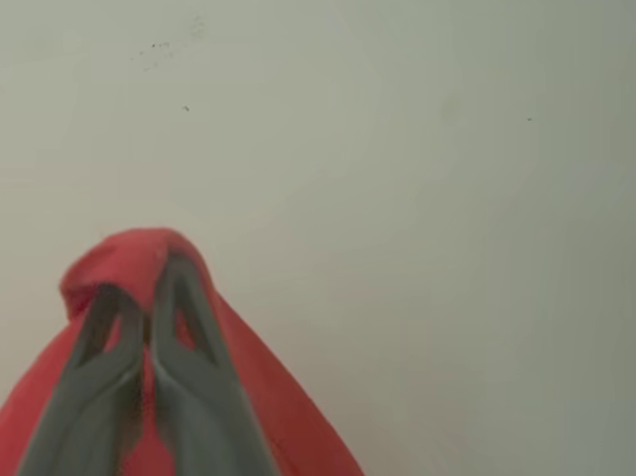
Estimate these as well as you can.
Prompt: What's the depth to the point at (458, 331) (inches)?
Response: Looks like 11.8 inches.

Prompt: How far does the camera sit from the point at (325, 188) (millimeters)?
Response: It's roughly 282 millimeters from the lens.

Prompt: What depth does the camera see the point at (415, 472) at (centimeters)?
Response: I'd say 31.9 centimeters.

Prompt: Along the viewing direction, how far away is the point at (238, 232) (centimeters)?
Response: Depth: 28.5 centimeters.

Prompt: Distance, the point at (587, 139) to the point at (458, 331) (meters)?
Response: About 0.096 meters apart.

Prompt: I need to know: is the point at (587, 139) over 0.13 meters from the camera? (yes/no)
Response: yes

